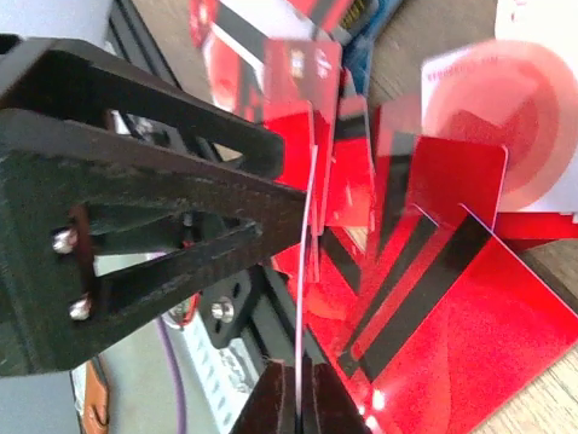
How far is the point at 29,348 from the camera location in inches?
4.49

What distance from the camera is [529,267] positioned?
142mm

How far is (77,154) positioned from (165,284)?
0.045m

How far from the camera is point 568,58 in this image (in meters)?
0.130

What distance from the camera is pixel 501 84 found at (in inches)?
5.75

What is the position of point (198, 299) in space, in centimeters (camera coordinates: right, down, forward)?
(-5.9, 5.4, 31.1)

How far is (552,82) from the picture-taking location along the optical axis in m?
0.133

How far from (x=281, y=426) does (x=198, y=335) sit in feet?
0.893

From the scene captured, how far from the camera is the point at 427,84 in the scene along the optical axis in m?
0.169

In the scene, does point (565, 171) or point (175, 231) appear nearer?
point (565, 171)

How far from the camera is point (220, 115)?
0.508 ft

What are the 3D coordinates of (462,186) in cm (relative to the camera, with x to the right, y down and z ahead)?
(5.8, -1.0, 15.7)

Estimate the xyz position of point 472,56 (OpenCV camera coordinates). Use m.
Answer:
(0.060, -0.053, 0.154)

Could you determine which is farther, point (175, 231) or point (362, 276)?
point (175, 231)

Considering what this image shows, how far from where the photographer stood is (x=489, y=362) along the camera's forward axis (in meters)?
0.151

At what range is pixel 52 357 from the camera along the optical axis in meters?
0.118

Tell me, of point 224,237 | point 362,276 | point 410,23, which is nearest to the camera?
point 224,237

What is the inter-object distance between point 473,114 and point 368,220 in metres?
0.060

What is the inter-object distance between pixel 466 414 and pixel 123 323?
11.7 cm

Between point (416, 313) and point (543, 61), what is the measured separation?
0.093 metres

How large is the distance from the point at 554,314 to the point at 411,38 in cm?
10.9

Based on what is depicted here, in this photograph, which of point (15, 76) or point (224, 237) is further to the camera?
point (224, 237)

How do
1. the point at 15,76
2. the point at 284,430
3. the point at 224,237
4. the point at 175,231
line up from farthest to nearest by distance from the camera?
the point at 175,231
the point at 224,237
the point at 15,76
the point at 284,430
